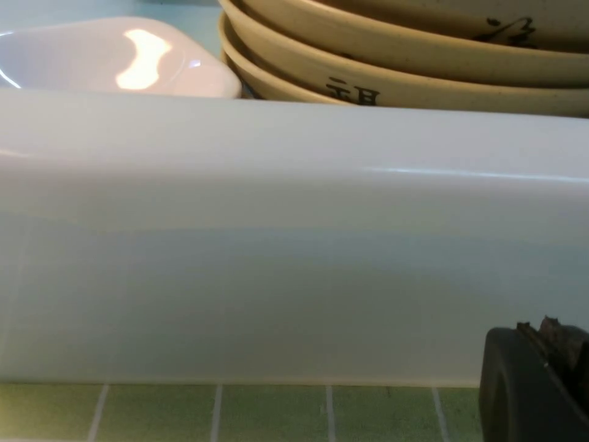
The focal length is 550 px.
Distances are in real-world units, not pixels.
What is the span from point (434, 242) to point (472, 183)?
24 millimetres

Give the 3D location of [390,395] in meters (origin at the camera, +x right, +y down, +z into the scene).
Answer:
(0.040, 0.072, 0.226)

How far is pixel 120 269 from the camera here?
157 millimetres

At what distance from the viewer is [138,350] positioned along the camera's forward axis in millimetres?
197

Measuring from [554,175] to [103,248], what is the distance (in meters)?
0.12

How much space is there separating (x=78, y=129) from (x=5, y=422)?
0.14 m

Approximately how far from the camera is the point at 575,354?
3.85 inches

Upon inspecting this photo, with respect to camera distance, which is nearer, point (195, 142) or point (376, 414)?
point (195, 142)

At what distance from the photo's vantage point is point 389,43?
185 mm

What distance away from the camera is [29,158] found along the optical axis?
126 millimetres

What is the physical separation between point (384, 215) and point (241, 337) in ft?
0.25

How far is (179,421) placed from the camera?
213mm

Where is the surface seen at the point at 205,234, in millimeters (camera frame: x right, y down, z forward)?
(-23, 4, 145)

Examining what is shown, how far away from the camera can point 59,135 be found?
13.0 centimetres

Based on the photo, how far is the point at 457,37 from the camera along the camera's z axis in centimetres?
18.3

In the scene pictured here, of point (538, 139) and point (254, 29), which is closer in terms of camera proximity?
point (538, 139)

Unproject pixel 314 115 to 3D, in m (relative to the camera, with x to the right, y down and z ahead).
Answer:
(0.005, -0.027, 0.140)

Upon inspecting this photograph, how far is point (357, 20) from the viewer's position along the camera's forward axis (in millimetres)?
186

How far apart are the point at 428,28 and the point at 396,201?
79 mm

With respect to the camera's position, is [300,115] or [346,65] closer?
[300,115]

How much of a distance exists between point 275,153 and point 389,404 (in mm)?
141
